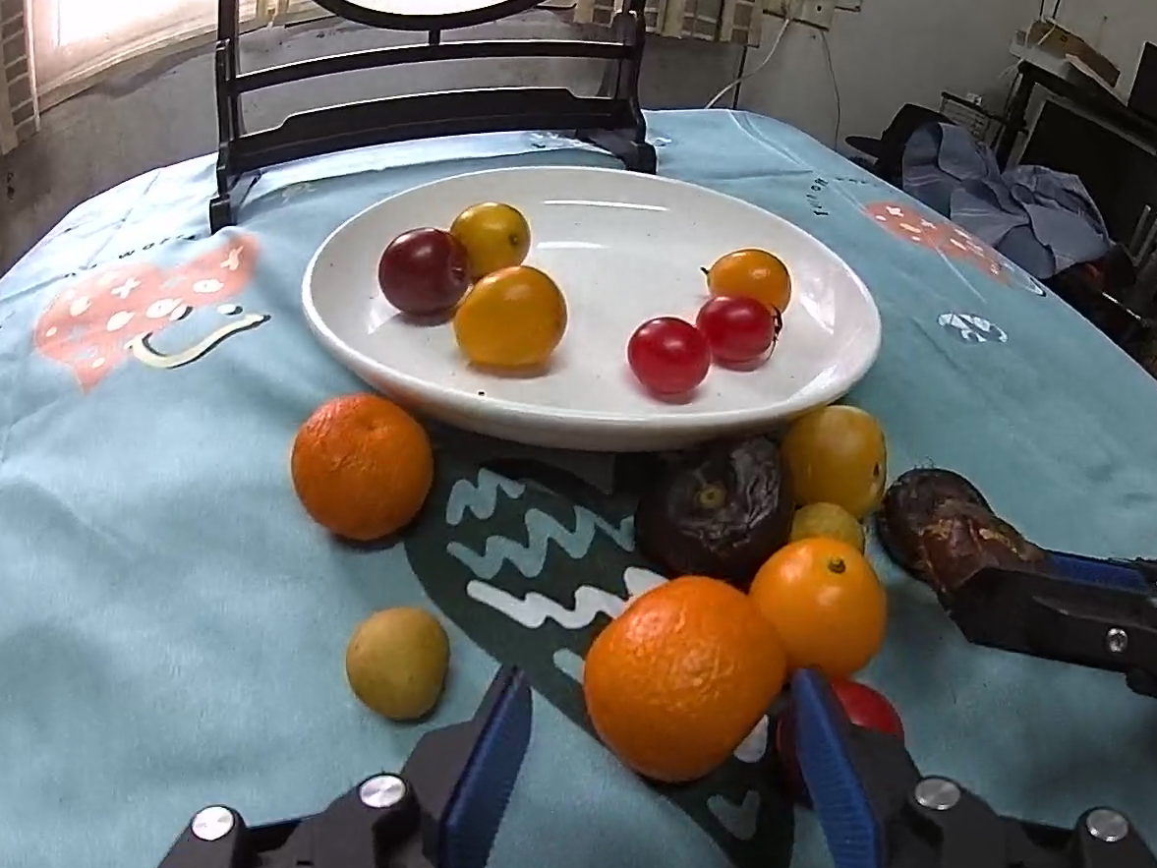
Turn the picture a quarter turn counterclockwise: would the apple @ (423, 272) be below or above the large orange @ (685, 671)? below
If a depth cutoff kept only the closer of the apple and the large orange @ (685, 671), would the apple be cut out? yes
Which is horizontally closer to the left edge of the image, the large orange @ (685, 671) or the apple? the apple
